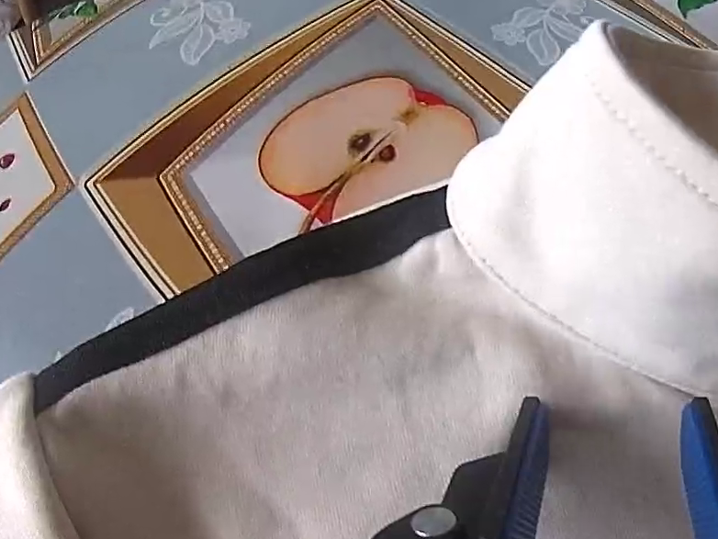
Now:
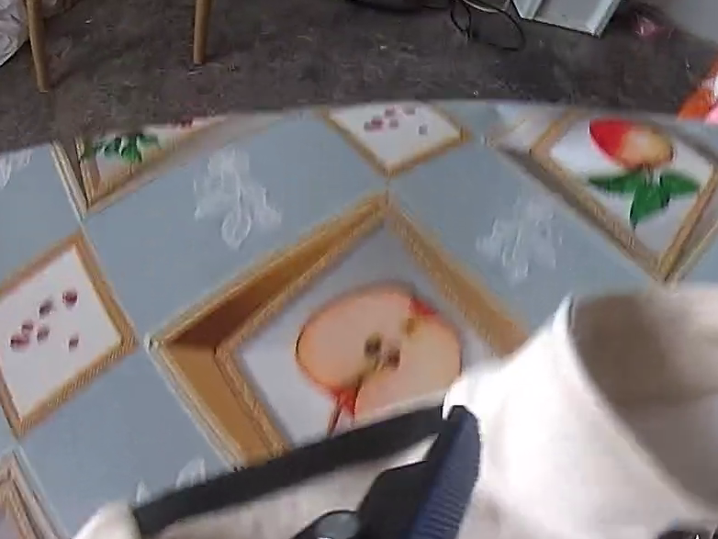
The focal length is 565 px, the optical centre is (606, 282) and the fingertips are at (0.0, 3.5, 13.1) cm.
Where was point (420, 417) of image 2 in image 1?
[413, 207]
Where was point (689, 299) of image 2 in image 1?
out of view
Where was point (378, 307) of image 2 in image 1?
[367, 97]
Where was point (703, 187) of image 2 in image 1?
out of view
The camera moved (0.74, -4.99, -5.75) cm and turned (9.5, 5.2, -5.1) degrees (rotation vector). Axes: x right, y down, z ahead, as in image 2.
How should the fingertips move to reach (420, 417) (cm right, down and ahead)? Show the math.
Match in image 1: (413, 207)
Lens distortion: too large to triangulate
Estimated depth ≈ 19.3 cm
Right of the camera ≈ -6.8 cm
Down from the camera ≈ 4.9 cm
Offset = (right, down, depth) − fingertips = (-6.8, 4.9, 19.3) − (0.0, 3.5, 13.1) = (-6.8, 1.4, 6.2) cm
Between the fingers? no
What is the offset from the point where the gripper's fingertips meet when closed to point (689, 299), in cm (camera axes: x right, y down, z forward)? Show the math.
Match in image 1: out of view, so can't triangulate
Estimated depth ≈ 25.5 cm
Right of the camera = (x − centre x) × depth / focal length = (689 − 606) × 25.5 / 565 = 3.7 cm
Down from the camera = (y − centre y) × depth / focal length = (299 − 282) × 25.5 / 565 = 0.8 cm
Offset = (right, down, depth) − fingertips = (3.7, 0.8, 25.5) − (0.0, 3.5, 13.1) = (3.7, -2.7, 12.4) cm
Between the fingers? no
